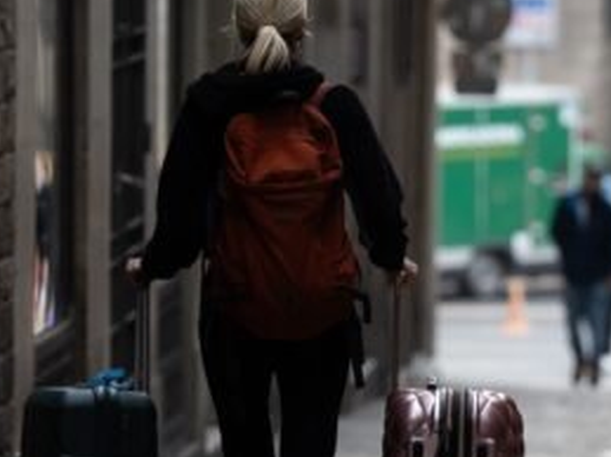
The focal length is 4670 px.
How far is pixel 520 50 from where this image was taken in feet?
185

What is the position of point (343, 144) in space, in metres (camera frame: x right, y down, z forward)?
(0.08, -0.17, 9.55)

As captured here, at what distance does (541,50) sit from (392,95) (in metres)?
24.1

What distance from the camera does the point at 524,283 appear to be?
46.9 metres

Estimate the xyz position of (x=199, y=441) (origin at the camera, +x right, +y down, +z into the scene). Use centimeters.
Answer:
(-49, 98, 2149)

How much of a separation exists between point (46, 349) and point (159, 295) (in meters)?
3.53

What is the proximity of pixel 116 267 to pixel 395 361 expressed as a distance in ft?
19.0

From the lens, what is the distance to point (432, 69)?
116ft

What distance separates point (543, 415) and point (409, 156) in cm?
821

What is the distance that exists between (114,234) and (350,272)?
392 inches

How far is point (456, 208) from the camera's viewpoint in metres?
45.8

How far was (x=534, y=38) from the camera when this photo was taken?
183ft

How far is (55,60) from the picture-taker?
1793 cm

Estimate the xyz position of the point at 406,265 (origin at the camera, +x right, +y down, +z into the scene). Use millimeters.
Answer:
(210, 76, 9675)

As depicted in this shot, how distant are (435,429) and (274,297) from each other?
42cm

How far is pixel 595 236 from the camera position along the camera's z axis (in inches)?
1267

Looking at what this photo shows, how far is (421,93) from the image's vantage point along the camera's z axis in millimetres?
34833

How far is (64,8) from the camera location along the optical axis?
716 inches
